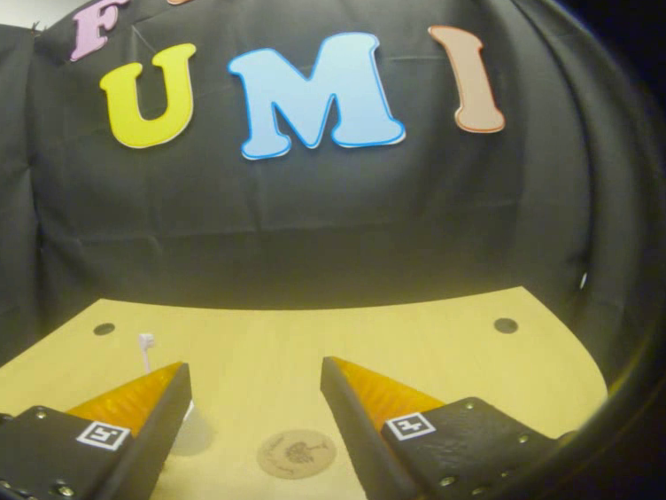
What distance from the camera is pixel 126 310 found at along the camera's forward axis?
1.693 feet

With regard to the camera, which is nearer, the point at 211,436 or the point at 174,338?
the point at 211,436

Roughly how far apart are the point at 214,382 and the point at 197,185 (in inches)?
19.20

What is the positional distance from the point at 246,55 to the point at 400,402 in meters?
0.728

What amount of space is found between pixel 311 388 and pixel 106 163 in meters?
0.785

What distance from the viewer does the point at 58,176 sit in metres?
0.549

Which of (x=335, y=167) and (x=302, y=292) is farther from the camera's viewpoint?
(x=302, y=292)

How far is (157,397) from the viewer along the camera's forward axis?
3.62 inches

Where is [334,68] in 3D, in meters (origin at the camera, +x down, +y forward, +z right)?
(-0.422, 0.488, 0.035)

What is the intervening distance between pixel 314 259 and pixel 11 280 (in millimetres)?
971

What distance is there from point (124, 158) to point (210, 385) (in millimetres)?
660

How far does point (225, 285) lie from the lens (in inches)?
25.87

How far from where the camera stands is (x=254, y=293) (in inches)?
25.92

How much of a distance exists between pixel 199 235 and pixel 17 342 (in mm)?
808

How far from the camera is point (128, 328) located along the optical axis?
1.481 feet

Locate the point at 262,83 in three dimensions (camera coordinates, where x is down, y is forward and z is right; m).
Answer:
(-0.416, 0.518, -0.128)

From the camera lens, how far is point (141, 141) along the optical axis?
1.815ft

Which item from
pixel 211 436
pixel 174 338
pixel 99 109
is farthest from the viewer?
pixel 99 109

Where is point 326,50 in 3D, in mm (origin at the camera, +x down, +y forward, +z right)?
(-479, 475, 26)

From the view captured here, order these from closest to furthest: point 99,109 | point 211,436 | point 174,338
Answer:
point 211,436 < point 174,338 < point 99,109

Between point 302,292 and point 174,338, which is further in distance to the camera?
point 302,292

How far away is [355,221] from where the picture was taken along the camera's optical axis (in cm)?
58.4

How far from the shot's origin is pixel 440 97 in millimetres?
482
